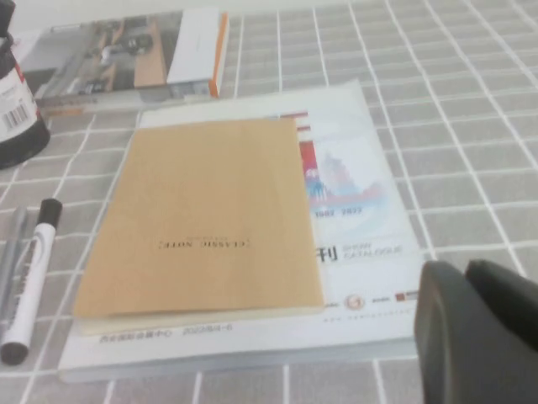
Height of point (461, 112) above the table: 0.0 in
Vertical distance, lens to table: 9.9 in
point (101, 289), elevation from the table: 1.1 in
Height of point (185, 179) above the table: 0.9 in
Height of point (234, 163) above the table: 0.9 in
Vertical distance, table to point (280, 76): 0.0 in
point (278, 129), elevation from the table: 0.8 in
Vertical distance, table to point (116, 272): 1.1 in
